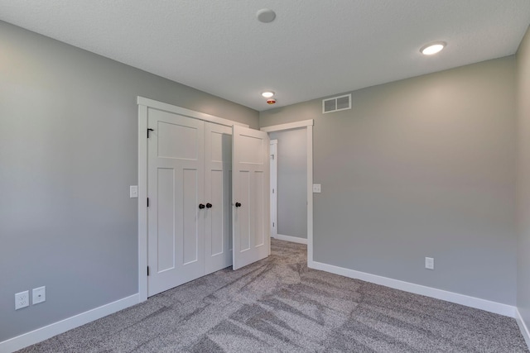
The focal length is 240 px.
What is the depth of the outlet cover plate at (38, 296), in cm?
190.4
